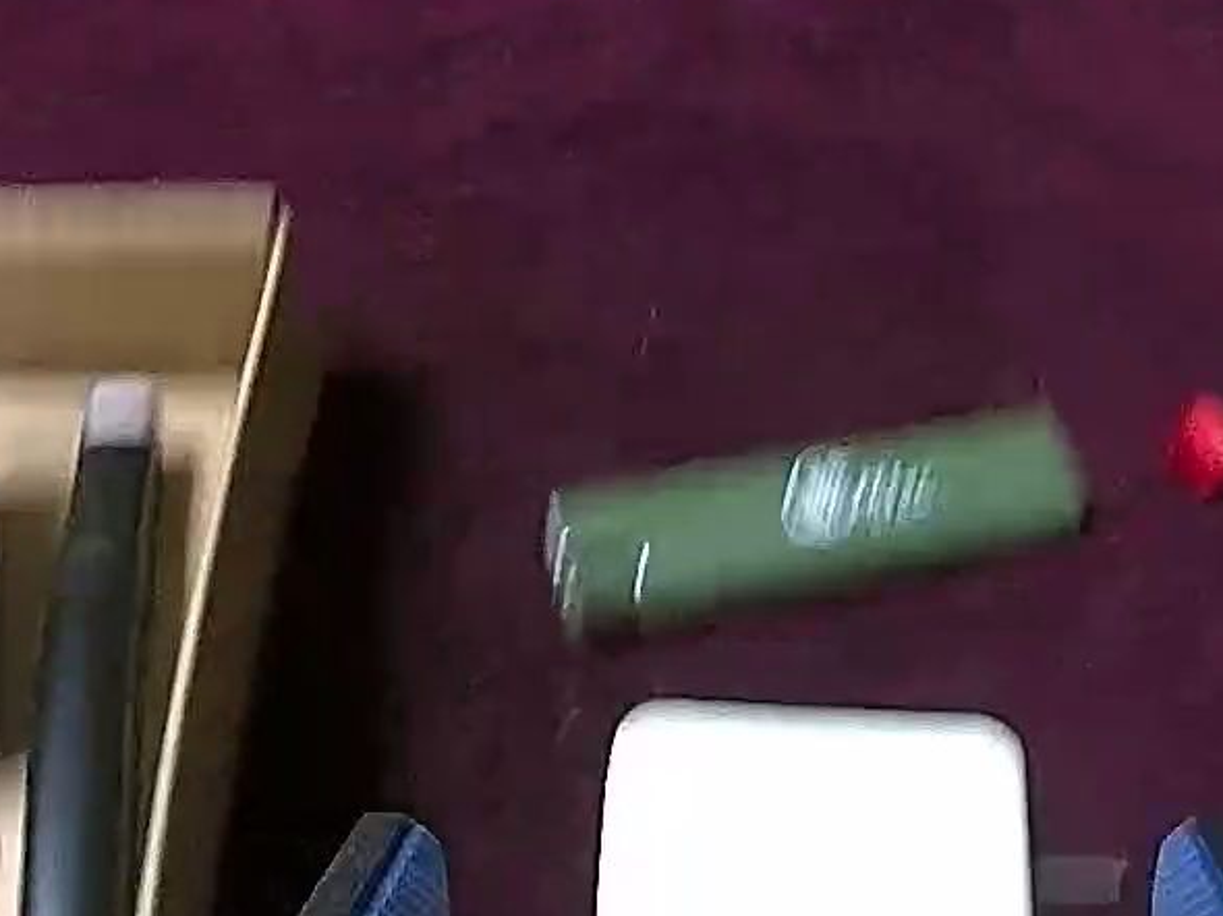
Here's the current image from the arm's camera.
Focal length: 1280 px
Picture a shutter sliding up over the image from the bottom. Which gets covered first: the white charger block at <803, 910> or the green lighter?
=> The white charger block.
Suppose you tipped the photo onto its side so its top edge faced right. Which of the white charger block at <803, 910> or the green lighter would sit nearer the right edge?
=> The green lighter.
